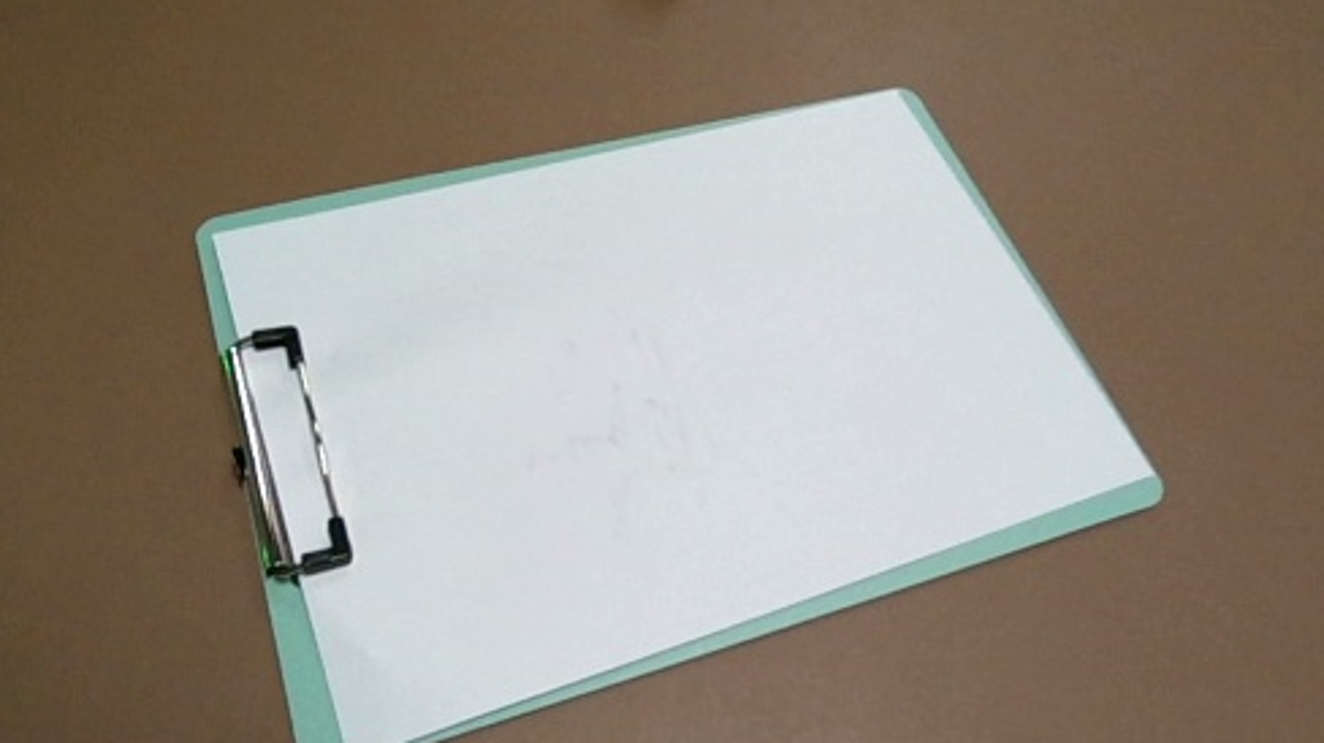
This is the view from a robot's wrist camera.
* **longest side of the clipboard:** 12 in
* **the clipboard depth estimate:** 15 in
